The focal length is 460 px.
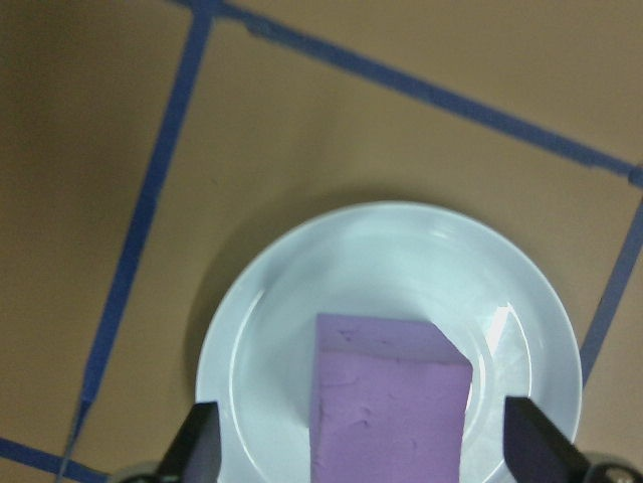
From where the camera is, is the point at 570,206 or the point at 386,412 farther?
the point at 570,206

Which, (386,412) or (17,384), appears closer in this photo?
(386,412)

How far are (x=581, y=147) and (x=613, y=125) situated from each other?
0.067 feet

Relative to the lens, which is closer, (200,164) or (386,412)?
(386,412)

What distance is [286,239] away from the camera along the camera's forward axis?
23.1 centimetres

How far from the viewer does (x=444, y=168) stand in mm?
239

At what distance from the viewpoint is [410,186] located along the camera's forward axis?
0.784 feet

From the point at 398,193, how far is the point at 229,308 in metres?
0.104

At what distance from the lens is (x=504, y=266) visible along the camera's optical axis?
0.778 feet

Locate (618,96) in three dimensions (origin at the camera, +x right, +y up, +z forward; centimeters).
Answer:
(15.2, 7.5, 24.0)

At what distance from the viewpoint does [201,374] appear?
9.31 inches

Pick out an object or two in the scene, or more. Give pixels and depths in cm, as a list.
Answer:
- pale blue plate [382,262]: 23.9 cm
- purple block [392,404]: 18.6 cm

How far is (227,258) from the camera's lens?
239 millimetres

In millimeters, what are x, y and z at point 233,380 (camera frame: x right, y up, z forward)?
(-48, -73, 242)

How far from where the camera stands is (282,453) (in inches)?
9.78

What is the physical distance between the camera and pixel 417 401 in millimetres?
186

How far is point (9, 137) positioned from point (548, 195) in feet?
0.902
